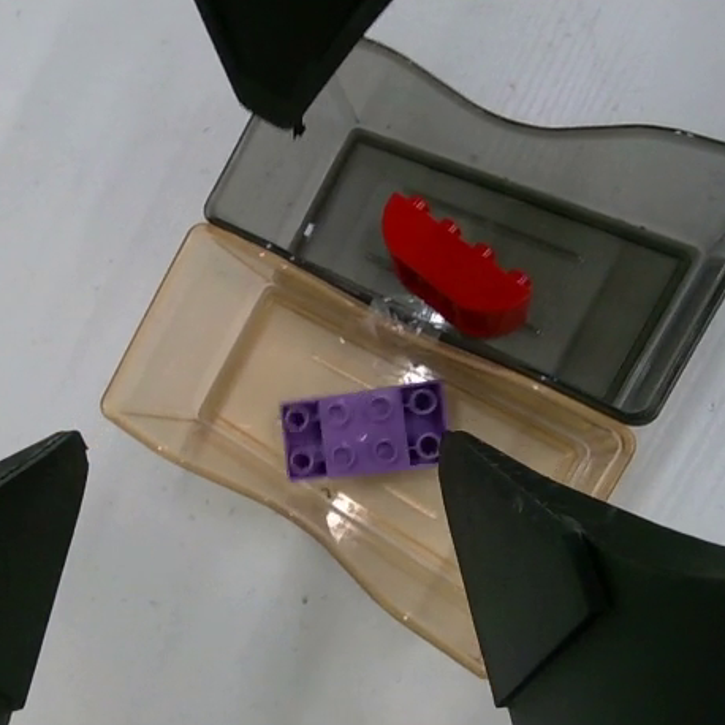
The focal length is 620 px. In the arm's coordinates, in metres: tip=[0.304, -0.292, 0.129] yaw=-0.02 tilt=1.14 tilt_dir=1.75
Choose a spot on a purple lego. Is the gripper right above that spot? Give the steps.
Purple lego: pixel (364, 432)
Where the gripper would land: (359, 467)
Error right in the picture: about 0.003 m
Error up in the picture: about 0.013 m
Picture right, in the arm's axes = (cos(yaw), sin(yaw)) = (cos(-0.02), sin(-0.02)) = (1.000, -0.020)
Picture up, in the arm's axes = (-sin(yaw), cos(yaw)) = (0.020, 1.000)
Move = error right * picture right + error up * picture up = 0.003 * (1.000, -0.020) + 0.013 * (0.020, 1.000) = (0.003, 0.013) m
Target = tip + move = (0.304, -0.292) + (0.003, 0.013) = (0.307, -0.279) m
Distance to move = sqrt(0.003^2 + 0.013^2) = 0.013 m
Lined up (within 0.02 m)? 0.013 < 0.02, so yes
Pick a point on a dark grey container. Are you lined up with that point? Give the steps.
Dark grey container: pixel (705, 290)
Where the gripper would land: (359, 467)
Error right in the picture: about 0.109 m
Error up in the picture: about 0.043 m
Picture right, in the arm's axes = (cos(yaw), sin(yaw)) = (cos(-0.02), sin(-0.02)) = (1.000, -0.020)
Picture up, in the arm's axes = (-sin(yaw), cos(yaw)) = (0.020, 1.000)
Move = error right * picture right + error up * picture up = 0.109 * (1.000, -0.020) + 0.043 * (0.020, 1.000) = (0.110, 0.041) m
Target = tip + move = (0.304, -0.292) + (0.110, 0.041) = (0.414, -0.251) m
Distance to move = sqrt(0.110^2 + 0.041^2) = 0.117 m
Lined up (within 0.02 m)? 0.117 >= 0.02, so no
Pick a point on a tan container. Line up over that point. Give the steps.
Tan container: pixel (198, 385)
Where the gripper would land: (359, 467)
Error right in the picture: about -0.077 m
Error up in the picture: about 0.039 m
Picture right, in the arm's axes = (cos(yaw), sin(yaw)) = (cos(-0.02), sin(-0.02)) = (1.000, -0.020)
Picture up, in the arm's axes = (-sin(yaw), cos(yaw)) = (0.020, 1.000)
Move = error right * picture right + error up * picture up = -0.077 * (1.000, -0.020) + 0.039 * (0.020, 1.000) = (-0.076, 0.041) m
Target = tip + move = (0.304, -0.292) + (-0.076, 0.041) = (0.228, -0.251) m
Distance to move = sqrt((-0.076)^2 + 0.041^2) = 0.086 m
Already lined up (within 0.02 m)? 0.086 >= 0.02, so no
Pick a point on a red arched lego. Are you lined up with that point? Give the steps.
Red arched lego: pixel (455, 271)
Where the gripper would land: (359, 467)
Error right in the picture: about 0.041 m
Error up in the picture: about 0.066 m
Picture right, in the arm's axes = (cos(yaw), sin(yaw)) = (cos(-0.02), sin(-0.02)) = (1.000, -0.020)
Picture up, in the arm's axes = (-sin(yaw), cos(yaw)) = (0.020, 1.000)
Move = error right * picture right + error up * picture up = 0.041 * (1.000, -0.020) + 0.066 * (0.020, 1.000) = (0.042, 0.065) m
Target = tip + move = (0.304, -0.292) + (0.042, 0.065) = (0.346, -0.227) m
Distance to move = sqrt(0.042^2 + 0.065^2) = 0.077 m
Lined up (within 0.02 m)? 0.077 >= 0.02, so no
